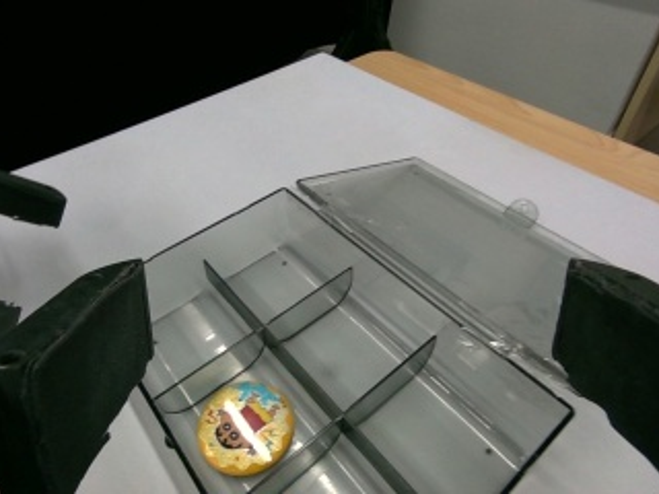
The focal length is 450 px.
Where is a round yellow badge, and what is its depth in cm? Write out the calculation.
Pixel: (248, 416)
Endpoints: (198, 428), (293, 428)
Apparent span = 293 - 198 = 95 px
Actual span ≈ 4.3 cm
Distance = focal length × actual span / apparent span = 450 × 4.3 / 95 = 20.4 cm
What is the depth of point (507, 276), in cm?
24.5
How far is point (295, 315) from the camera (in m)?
0.230
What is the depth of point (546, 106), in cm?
133.9
